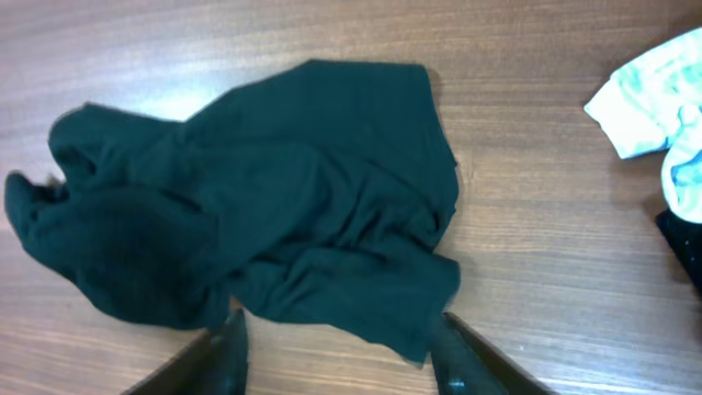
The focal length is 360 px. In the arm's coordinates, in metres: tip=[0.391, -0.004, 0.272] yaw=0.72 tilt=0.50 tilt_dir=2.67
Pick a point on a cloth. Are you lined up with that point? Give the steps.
Cloth: pixel (274, 202)
Going straight down, the gripper lands at: (401, 238)
Offset right in the image ≈ -0.142 m
Offset up in the image ≈ 0.037 m
Image right, in the arm's axes = (cos(yaw), sin(yaw)) = (cos(0.72), sin(0.72)) = (0.752, 0.659)
Image up, in the arm's axes = (-sin(yaw), cos(yaw)) = (-0.659, 0.752)
Move = offset right × image right + offset up × image up = -0.142 × (0.752, 0.659) + 0.037 × (-0.659, 0.752) = (-0.131, -0.066) m
Target = tip + move = (0.391, -0.004) + (-0.131, -0.066) = (0.260, -0.070) m
Distance to move = √((-0.131)² + (-0.066)²) = 0.147 m
Lined up (within 0.02 m)? 0.147 ≥ 0.02, so no
